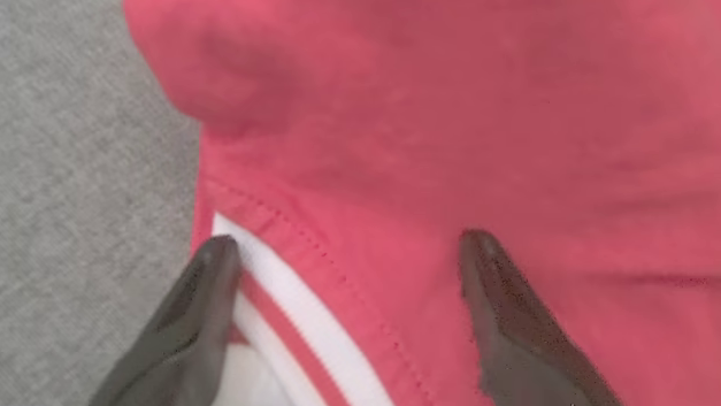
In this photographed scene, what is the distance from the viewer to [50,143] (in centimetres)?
11.0

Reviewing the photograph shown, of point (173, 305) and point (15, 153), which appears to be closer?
point (173, 305)

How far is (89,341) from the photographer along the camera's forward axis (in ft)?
0.319

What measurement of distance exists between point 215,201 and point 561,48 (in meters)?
0.069

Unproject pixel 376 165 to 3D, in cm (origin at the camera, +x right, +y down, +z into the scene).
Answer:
(0.3, -0.7, 10.6)

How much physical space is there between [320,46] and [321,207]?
0.109 ft

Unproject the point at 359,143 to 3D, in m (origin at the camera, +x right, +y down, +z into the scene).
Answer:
(0.000, -0.011, 0.104)

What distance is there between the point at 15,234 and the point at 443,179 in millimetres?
79

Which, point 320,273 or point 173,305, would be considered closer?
point 173,305

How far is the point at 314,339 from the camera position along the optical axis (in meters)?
0.104

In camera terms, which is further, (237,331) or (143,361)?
(237,331)

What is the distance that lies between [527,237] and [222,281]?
0.056 metres

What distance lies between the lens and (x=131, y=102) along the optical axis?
0.121 m

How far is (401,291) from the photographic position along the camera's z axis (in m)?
0.109

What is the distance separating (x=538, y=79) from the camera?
8.9 centimetres

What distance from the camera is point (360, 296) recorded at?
10.8cm

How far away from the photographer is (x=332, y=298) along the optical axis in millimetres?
107

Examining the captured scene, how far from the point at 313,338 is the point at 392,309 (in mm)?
16

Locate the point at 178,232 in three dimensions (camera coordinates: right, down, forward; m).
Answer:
(-0.037, 0.006, 0.112)

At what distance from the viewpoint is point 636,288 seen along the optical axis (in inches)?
4.03

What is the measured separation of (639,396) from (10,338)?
0.110 metres
